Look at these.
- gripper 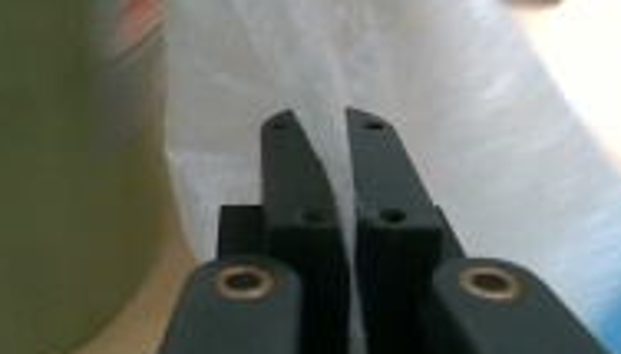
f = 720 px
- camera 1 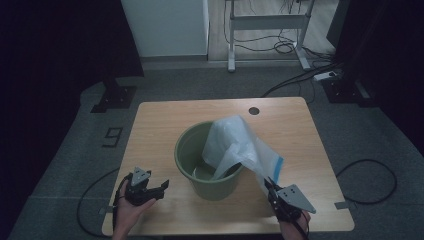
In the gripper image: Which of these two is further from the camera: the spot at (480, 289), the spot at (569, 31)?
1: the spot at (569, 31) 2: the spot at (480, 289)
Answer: 1
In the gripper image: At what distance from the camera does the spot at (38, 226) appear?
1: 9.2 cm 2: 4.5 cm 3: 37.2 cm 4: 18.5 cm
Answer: 4
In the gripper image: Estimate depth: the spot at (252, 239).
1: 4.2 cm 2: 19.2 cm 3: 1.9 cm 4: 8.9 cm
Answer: 4
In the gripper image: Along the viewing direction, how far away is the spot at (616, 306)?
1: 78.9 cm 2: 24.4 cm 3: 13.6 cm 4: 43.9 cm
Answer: 2
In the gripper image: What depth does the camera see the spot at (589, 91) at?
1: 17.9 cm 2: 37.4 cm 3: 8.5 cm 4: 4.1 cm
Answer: 2
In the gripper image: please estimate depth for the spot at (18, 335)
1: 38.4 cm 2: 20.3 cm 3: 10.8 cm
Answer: 2
